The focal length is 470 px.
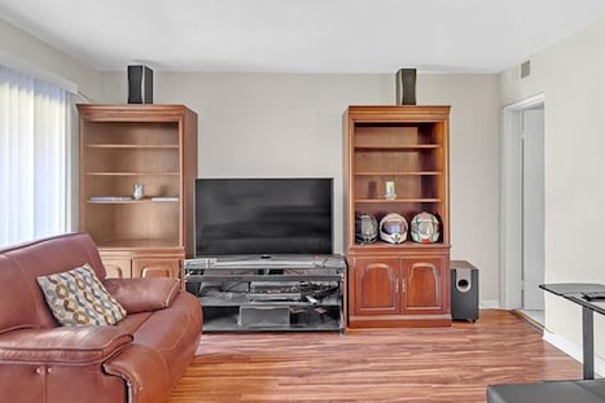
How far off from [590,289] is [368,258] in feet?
5.88

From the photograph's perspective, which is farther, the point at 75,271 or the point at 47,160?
the point at 47,160

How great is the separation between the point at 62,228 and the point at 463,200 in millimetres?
3877

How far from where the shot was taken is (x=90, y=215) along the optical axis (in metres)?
4.39

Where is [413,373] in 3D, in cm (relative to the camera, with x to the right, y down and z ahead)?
(78, 120, 328)

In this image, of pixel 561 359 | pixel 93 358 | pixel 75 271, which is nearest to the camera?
pixel 93 358

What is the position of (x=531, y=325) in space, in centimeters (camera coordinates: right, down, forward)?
(213, 115, 437)

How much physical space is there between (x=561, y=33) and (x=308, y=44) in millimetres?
1925

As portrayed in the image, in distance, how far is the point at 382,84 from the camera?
15.7 ft

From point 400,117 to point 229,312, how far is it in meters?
2.38

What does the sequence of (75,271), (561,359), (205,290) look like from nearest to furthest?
(75,271)
(561,359)
(205,290)

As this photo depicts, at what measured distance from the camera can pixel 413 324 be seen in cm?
431

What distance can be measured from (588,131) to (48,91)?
165 inches

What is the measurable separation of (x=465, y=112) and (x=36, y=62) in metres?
3.97

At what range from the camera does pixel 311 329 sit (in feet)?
13.7

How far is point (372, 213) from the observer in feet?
15.7

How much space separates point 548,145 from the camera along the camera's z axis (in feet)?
12.9

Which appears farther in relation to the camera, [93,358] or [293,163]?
[293,163]

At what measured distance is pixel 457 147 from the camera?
488 cm

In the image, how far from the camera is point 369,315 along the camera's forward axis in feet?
14.1

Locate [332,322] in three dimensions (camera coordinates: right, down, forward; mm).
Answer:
(266, 1082, 4209)

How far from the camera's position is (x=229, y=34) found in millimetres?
3495

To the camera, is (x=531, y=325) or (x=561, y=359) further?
(x=531, y=325)
